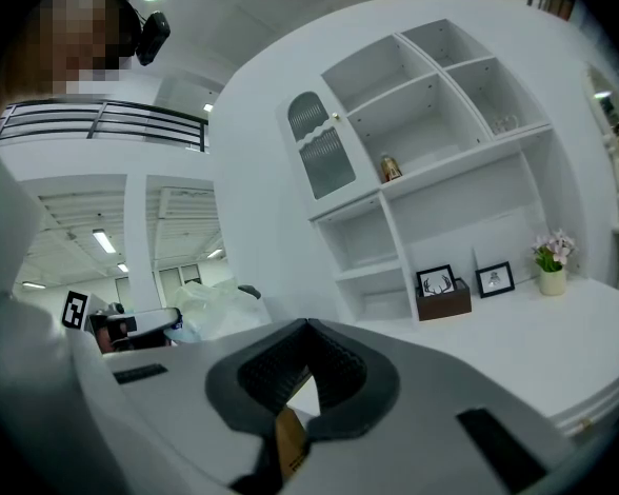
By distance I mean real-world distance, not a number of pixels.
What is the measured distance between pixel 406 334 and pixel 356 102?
108.8 cm

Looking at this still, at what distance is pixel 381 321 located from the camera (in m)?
0.597

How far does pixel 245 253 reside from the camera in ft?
4.582

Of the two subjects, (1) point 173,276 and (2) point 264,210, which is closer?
(2) point 264,210

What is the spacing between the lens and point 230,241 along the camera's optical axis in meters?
1.556

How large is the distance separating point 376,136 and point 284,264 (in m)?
0.955

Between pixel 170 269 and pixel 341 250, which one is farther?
pixel 170 269

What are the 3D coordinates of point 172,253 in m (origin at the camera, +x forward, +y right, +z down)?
(4.197, -4.414, 0.208)

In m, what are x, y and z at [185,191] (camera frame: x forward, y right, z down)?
(1.923, -1.823, -0.820)

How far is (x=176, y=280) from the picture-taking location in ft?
16.836

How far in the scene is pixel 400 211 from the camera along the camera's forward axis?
657mm

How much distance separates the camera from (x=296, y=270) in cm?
106.5

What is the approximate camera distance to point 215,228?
3.661m

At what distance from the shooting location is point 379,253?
72.7cm

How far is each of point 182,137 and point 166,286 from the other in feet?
18.736

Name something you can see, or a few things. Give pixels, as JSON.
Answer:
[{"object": "pack", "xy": [220, 303]}]

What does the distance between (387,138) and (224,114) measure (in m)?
2.020

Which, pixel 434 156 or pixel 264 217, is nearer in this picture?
pixel 434 156
